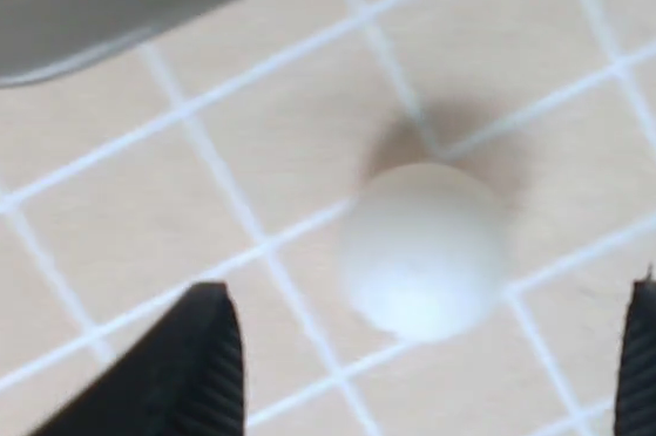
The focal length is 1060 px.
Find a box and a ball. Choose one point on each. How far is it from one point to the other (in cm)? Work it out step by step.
Box: pixel (7, 24), depth ≈ 15.2 cm
Ball: pixel (426, 245), depth ≈ 21.9 cm
Gap across the image ≈ 7.4 cm
Depth gap = 21.9 - 15.2 = 6.7 cm
Total distance = sqrt(gap across the image^2 + depth gap^2) = sqrt(7.4^2 + 6.7^2) = 10.0 cm
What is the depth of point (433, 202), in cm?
22.3
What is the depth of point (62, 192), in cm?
25.1
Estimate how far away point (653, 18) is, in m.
0.244
